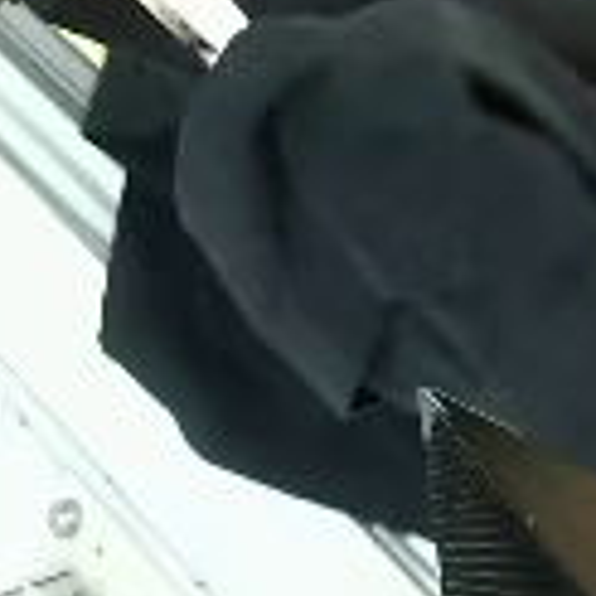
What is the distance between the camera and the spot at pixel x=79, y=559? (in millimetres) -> Somewhere near 571 millimetres.
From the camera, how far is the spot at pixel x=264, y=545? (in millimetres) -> The camera is 538 millimetres from the spot at pixel x=264, y=545.
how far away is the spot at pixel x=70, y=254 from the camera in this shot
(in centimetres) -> About 58.7 centimetres.
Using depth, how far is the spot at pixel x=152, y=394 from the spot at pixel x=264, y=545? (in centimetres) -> Estimated: 9.1 centimetres.
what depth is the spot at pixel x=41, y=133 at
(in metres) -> It's roughly 0.598 metres from the lens.
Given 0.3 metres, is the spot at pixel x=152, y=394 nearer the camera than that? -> Nope.
